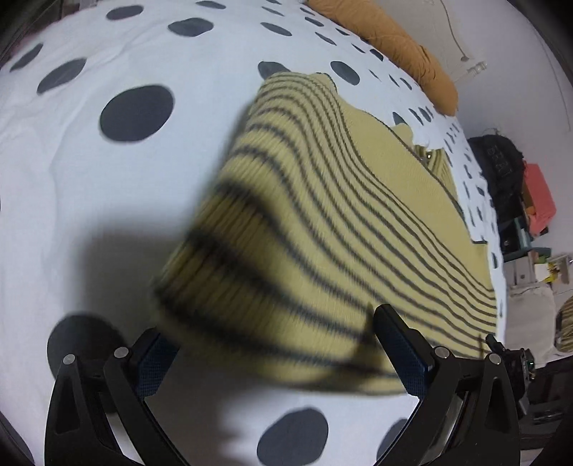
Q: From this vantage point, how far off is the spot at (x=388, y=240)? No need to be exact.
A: Roughly 16 cm from the viewpoint.
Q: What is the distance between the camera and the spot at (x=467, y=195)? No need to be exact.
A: It's about 45 cm away.
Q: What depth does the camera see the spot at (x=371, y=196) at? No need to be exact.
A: The depth is 16 cm.
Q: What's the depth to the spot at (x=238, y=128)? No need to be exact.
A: I'd say 15 cm.
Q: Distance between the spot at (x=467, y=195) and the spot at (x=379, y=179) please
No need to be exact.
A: Somewhere around 52 cm.
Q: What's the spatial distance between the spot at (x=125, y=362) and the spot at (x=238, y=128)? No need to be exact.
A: Just about 16 cm.
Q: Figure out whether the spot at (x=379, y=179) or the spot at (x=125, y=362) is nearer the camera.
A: The nearer one is the spot at (x=125, y=362).
